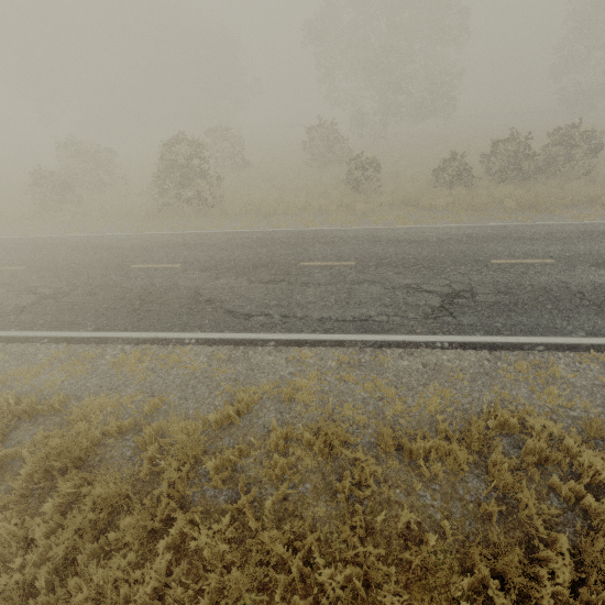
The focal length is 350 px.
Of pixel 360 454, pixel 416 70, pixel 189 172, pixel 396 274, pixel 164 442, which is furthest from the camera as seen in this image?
pixel 416 70

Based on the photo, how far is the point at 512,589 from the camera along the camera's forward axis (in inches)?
158

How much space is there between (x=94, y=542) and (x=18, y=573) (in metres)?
0.89

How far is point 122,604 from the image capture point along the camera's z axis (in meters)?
4.47

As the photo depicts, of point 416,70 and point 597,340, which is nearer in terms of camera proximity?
point 597,340

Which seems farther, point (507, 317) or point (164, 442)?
point (507, 317)

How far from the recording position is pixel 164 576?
15.2 feet

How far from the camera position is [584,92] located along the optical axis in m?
32.7

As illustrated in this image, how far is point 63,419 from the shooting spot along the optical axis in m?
7.02

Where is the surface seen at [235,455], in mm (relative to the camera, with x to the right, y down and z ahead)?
(-1049, 2446, 5817)

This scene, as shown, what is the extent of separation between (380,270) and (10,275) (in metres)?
12.5

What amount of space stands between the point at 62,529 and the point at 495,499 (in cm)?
623

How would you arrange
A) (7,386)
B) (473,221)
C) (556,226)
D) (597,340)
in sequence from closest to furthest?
1. (597,340)
2. (7,386)
3. (556,226)
4. (473,221)

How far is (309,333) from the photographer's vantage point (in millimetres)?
8307

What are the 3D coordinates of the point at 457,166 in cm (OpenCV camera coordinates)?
(780, -685, 1707)

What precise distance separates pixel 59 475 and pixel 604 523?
7632mm

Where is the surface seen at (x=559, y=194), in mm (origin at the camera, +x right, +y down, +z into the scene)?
(11961, -5051, 15609)

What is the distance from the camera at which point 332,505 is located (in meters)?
5.16

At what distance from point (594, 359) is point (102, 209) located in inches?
849

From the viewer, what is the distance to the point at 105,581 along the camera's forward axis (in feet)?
14.3

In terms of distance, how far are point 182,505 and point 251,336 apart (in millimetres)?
3778
